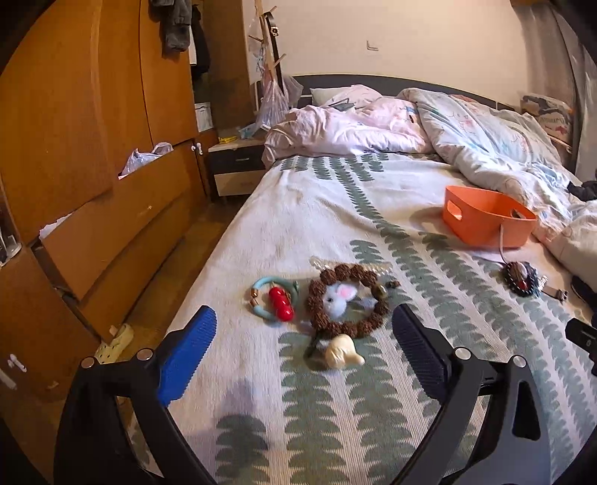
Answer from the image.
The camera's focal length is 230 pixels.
The Euclidean distance from the cream charm at (341, 354) to the point at (222, 87) measures 73 in.
Of the white rabbit charm at (338, 297) and the nightstand at (235, 164), the lower depth value goes to the white rabbit charm.
Judging by eye, the cream charm at (341, 354) is 7 in from the camera.
The distance separating the nightstand at (235, 164) and the point at (291, 438) is roughly 60 in.
